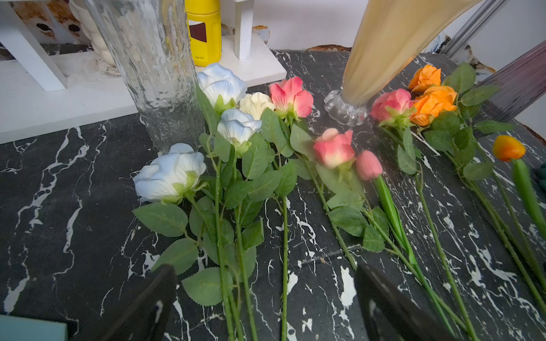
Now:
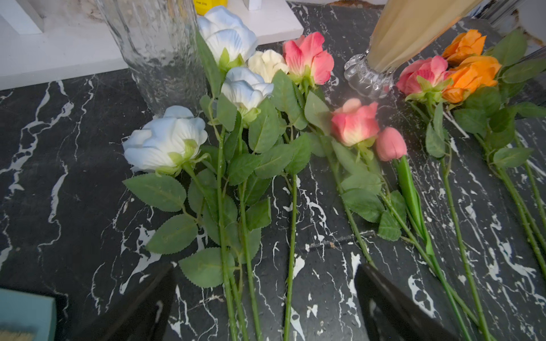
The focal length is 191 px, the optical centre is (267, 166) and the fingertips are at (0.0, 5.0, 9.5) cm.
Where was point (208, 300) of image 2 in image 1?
[208, 319]
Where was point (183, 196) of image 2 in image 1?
[185, 221]
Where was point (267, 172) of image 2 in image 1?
[259, 196]
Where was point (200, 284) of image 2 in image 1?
[201, 302]
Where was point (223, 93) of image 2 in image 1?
[219, 131]
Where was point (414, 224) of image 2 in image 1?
[396, 236]
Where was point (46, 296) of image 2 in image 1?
[59, 322]
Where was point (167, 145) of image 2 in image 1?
[171, 177]
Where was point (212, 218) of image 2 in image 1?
[212, 240]
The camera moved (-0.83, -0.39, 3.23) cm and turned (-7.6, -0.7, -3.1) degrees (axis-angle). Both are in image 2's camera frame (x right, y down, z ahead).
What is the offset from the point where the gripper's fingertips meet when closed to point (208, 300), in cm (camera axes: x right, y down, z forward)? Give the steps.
Same point in image 1: (208, 319)
Lens distortion: small
Without the rotation = (208, 319) rotated by (7.6, 0.7, 3.1) degrees = (209, 278)
Shift in y = 278 − 300 = -22 px
Pixels from centre = 278 − 166 = 112 px
Depth = (focal length × move down − pixels from centre × move ahead) / shift = (191 × (-0.39) − 112 × 3.23) / (-22) = (-74.49 − 361.76) / (-22) = -436.25 / (-22) = 19.8 cm
Right of the camera ≈ -6.1 cm
Down from the camera ≈ 13.0 cm
From the fingertips = (right, down, depth) − fingertips = (-6.1, 13.0, 19.8) − (0.0, 5.0, 9.5) = (-6.1, 8.0, 10.3) cm
If I closed now, would that point be between the fingertips? no
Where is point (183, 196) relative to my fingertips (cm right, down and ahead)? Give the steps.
Same point in image 1: (185, 221)
Lens distortion: small
Without the rotation = (185, 221) rotated by (7.6, 0.7, 3.1) degrees = (188, 190)
Shift in y = 190 − 196 = -6 px, too small to triangulate
Depth ≈ 20.8 cm
Right of the camera ≈ -9.1 cm
Down from the camera ≈ 3.1 cm
From the fingertips = (right, down, depth) − fingertips = (-9.1, 3.1, 20.8) − (0.0, 5.0, 9.5) = (-9.1, -1.9, 11.3) cm
If I closed now, would that point be between the fingertips? no
